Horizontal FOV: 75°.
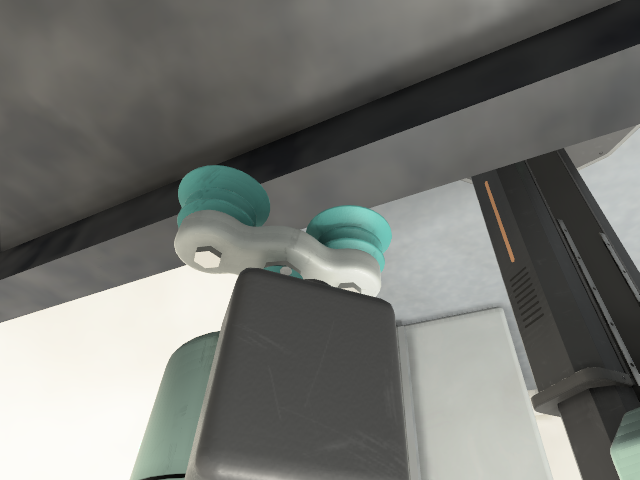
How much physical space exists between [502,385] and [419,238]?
2.318 ft

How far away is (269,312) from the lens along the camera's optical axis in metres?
0.071

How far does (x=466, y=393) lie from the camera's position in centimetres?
175.1

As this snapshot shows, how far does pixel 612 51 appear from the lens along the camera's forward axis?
16.8cm

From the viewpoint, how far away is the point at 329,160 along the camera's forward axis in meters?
0.213

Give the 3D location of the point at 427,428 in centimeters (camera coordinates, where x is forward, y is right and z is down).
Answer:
(173.1, 45.0, 78.9)

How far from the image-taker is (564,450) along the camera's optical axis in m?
2.338

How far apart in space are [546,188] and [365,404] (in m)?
0.832

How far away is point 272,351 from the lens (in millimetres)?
66

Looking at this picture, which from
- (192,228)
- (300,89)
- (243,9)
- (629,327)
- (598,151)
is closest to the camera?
(192,228)

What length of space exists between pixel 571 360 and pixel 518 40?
0.474 metres

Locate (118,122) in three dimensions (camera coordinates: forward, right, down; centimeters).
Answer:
(24.9, -12.1, -7.1)

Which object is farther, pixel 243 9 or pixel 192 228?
pixel 243 9

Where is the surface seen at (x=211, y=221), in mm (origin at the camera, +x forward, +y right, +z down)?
(127, -33, -6)

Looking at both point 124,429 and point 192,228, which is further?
point 124,429

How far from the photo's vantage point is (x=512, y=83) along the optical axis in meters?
0.184

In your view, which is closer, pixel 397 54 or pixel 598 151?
pixel 397 54

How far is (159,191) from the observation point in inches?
11.07

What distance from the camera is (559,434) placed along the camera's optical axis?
239.7 cm

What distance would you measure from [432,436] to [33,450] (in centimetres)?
150.4

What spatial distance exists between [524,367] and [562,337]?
2.091m

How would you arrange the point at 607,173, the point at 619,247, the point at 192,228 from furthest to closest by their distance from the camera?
the point at 607,173
the point at 619,247
the point at 192,228

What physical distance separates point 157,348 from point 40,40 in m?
0.724
